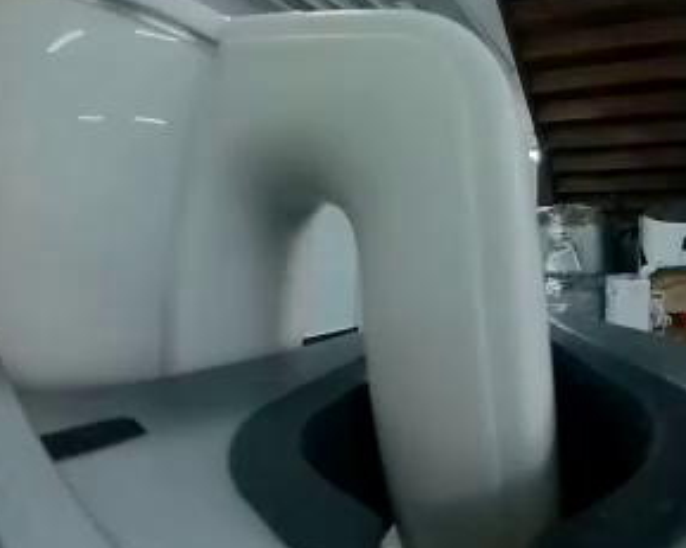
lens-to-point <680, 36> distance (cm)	112
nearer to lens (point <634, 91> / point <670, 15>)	point <670, 15>
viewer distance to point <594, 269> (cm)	180
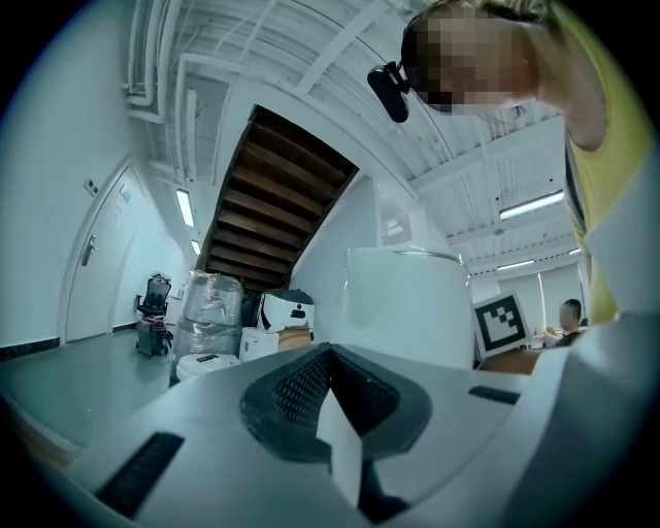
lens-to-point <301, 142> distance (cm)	138
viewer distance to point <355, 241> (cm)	163
